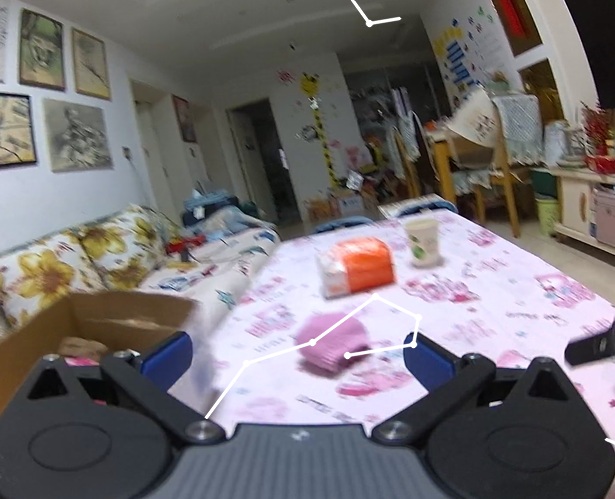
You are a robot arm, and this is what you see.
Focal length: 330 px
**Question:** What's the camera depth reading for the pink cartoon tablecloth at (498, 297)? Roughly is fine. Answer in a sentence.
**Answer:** The photo places the pink cartoon tablecloth at (498, 297) at a depth of 37 centimeters.

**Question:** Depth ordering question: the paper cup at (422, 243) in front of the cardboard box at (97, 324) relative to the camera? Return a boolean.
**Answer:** false

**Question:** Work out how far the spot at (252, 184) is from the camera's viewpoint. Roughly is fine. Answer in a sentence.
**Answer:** The photo places the spot at (252, 184) at a depth of 451 centimeters.

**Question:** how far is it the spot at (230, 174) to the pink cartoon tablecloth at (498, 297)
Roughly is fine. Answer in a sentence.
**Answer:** The direct distance between the spot at (230, 174) and the pink cartoon tablecloth at (498, 297) works out to 396 centimeters.

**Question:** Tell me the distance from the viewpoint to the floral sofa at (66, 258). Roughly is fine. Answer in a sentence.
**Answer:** From the lens, the floral sofa at (66, 258) is about 94 centimeters away.

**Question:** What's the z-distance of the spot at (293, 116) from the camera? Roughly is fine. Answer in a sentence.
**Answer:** From where the picture was taken, the spot at (293, 116) is about 398 centimeters away.

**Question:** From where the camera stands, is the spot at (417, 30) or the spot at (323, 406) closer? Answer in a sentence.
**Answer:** The spot at (417, 30) and the spot at (323, 406) differ in depth, and the closer of them is the spot at (323, 406).

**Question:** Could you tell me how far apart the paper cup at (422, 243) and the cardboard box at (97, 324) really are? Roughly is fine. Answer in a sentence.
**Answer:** Taking depth into account, the paper cup at (422, 243) and the cardboard box at (97, 324) are 51 centimeters apart.

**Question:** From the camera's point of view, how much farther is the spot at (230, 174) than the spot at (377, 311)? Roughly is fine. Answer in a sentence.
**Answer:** How much farther the spot at (230, 174) is than the spot at (377, 311) from the camera: 356 centimeters.

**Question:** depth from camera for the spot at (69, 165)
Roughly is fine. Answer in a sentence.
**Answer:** The range from the camera to the spot at (69, 165) is 133 centimeters.

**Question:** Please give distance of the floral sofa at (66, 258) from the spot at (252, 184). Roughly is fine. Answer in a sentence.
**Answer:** Going straight from the floral sofa at (66, 258) to the spot at (252, 184) covers 369 centimeters.

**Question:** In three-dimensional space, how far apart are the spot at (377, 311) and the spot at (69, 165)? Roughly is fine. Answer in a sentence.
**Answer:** The spot at (377, 311) and the spot at (69, 165) are 169 centimeters apart.

